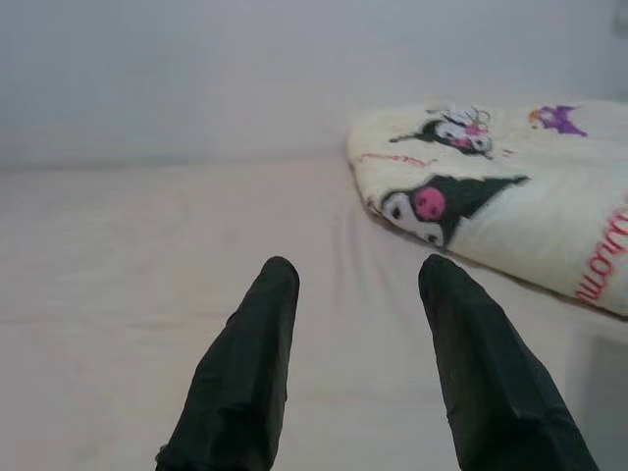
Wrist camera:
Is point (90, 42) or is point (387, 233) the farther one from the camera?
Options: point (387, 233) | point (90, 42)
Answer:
point (90, 42)
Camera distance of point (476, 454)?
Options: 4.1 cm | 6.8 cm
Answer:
6.8 cm
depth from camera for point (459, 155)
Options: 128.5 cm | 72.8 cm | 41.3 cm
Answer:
72.8 cm
